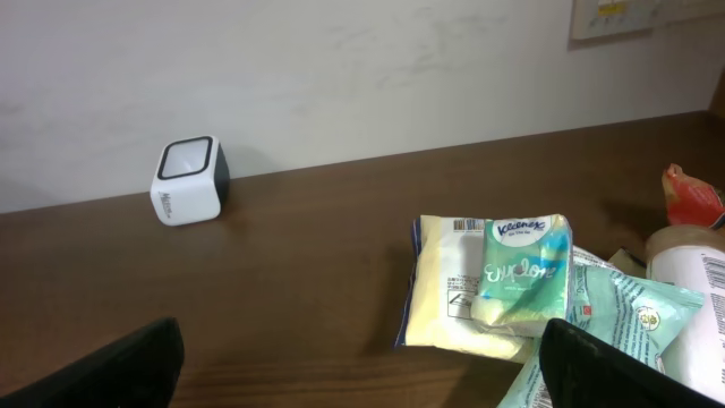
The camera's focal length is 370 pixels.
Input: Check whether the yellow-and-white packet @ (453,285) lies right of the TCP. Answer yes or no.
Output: Yes.
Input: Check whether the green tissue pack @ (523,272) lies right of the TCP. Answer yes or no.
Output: Yes.
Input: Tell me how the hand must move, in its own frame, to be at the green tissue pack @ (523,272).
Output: Right: 10.0 centimetres / down: 6.0 centimetres / forward: 11.4 centimetres.
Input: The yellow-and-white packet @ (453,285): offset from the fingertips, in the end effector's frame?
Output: Right: 6.4 centimetres / down: 8.4 centimetres / forward: 13.4 centimetres.
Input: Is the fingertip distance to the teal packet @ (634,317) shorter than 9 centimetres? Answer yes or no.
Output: No.
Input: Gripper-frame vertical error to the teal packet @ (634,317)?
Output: Down: 6.4 centimetres.
